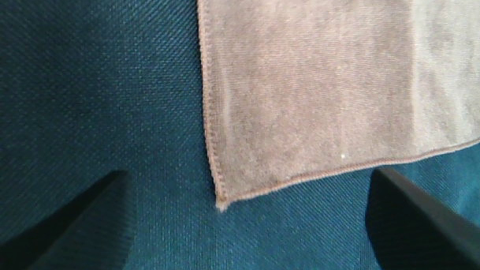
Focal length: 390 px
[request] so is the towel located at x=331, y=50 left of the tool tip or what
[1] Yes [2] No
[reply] 2
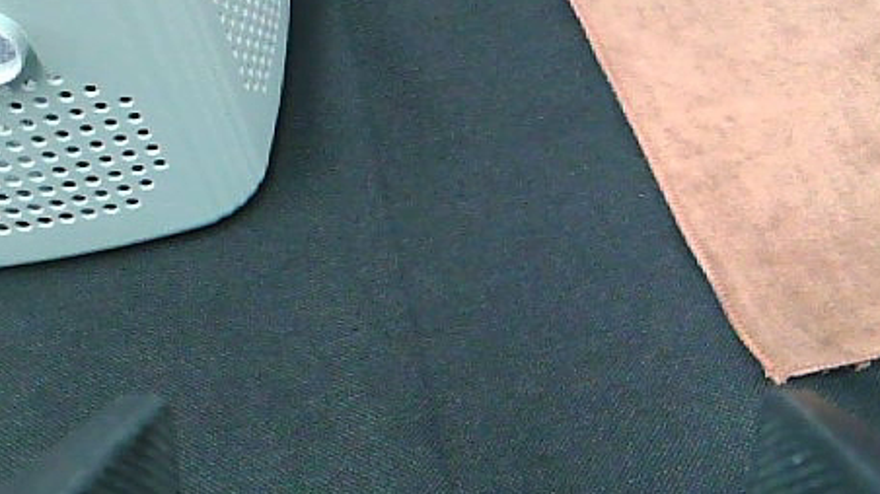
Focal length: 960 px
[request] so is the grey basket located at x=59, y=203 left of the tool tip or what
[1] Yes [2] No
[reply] 1
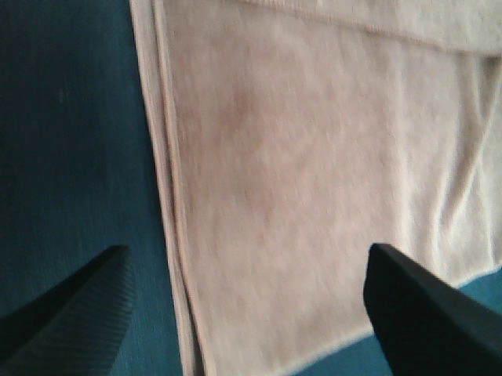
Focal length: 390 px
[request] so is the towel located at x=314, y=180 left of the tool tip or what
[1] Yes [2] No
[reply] 2
